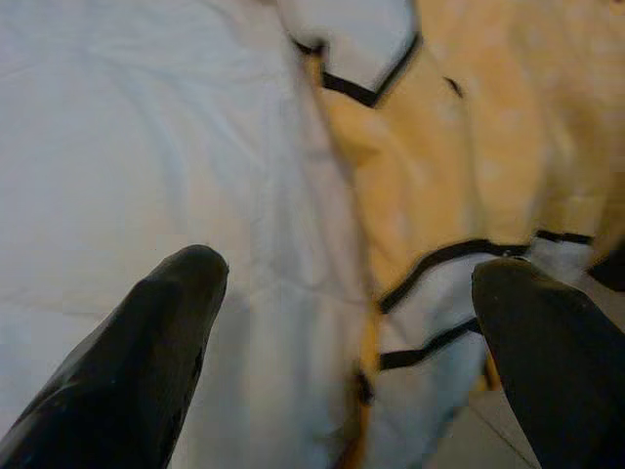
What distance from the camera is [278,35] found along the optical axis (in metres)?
0.199

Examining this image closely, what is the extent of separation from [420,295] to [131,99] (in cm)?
16.1

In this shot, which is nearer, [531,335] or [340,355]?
[531,335]

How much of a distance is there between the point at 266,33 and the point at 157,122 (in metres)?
0.073

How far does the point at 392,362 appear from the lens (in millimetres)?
168

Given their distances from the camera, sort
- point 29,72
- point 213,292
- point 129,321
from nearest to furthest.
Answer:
1. point 129,321
2. point 213,292
3. point 29,72

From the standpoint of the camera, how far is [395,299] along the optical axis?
168 millimetres

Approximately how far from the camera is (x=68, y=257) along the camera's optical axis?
147mm

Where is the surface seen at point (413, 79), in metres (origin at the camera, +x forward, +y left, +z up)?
(0.178, -0.045, 0.072)

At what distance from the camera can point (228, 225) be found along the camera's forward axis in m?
0.174

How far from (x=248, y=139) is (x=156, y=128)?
4.2 centimetres

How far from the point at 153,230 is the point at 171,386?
4.05 inches

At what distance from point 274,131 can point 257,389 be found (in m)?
0.116

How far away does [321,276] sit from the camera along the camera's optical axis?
0.574ft

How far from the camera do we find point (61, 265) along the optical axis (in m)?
0.146

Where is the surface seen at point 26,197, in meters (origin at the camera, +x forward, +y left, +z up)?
(0.153, 0.113, 0.016)

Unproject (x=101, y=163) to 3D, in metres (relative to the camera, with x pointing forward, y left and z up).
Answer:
(0.166, 0.091, 0.031)

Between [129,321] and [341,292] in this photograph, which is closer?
[129,321]

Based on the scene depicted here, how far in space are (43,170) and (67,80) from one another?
2.16 inches

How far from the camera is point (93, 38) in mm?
202

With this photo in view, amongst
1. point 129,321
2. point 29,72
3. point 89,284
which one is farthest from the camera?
point 29,72

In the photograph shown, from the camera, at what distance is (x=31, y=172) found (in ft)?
0.519

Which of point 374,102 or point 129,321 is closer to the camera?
point 129,321
